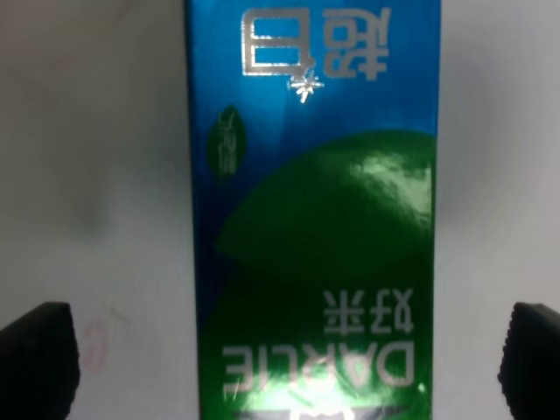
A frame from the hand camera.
Question: State the lateral offset of the box near (314, 219) with respect to the gripper tips. Give it in centimetres. Use a full sentence.
Answer: The arm's lateral step to align the jaws with the box near (314, 219) is 0.5 cm right.

Question: What is the vertical displacement of the box near (314, 219) from the gripper axis in the tool frame? Give it in centimetres. Use a full sentence.
Answer: For the arm to point straight at the box near (314, 219), its up/down shift in the gripper's own frame is 2.8 cm up.

Question: Along the viewing direction, how far away is the box near (314, 219)? Give it in centimetres. Use a full sentence.
Answer: The box near (314, 219) appears at a camera distance of 11.5 cm.

